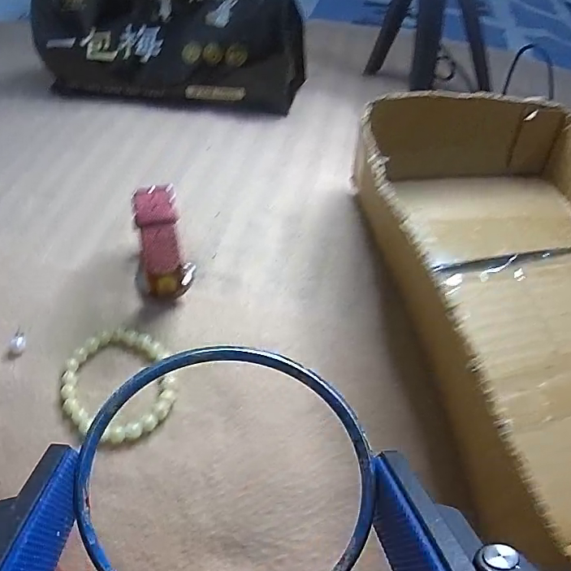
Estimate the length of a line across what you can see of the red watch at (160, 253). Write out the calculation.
Physical span ≈ 5.8 cm
Opposite edges: (146, 188), (171, 299)
Span in the image = √((171 − 146)² + (299 − 188)²) = 114 px
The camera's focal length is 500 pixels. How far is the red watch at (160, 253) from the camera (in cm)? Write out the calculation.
Depth = focal length × physical span ÷ span in the image = 500 × 5.8 ÷ 114 = 25.4 cm
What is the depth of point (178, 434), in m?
0.222
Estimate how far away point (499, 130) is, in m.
0.277
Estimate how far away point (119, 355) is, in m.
0.249
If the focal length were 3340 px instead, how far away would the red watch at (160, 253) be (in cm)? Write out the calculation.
Depth = focal length × physical span ÷ span in the image = 3340 × 5.8 ÷ 114 = 169.9 cm
